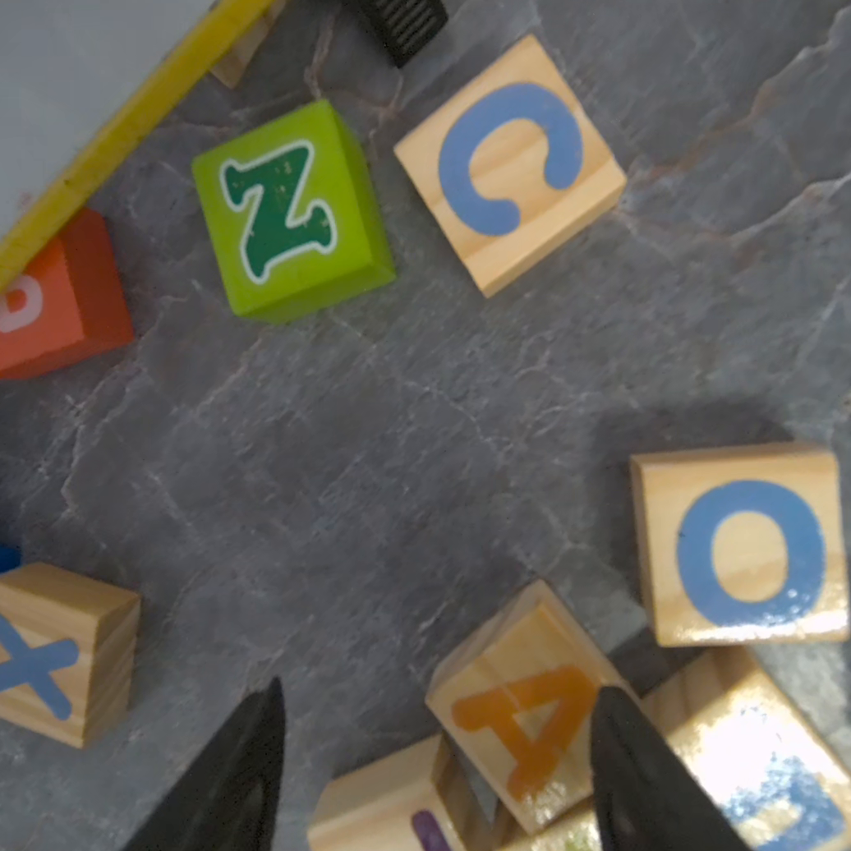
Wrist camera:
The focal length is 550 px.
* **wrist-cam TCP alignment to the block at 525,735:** 1.9 centimeters right, 0.6 centimeters down.
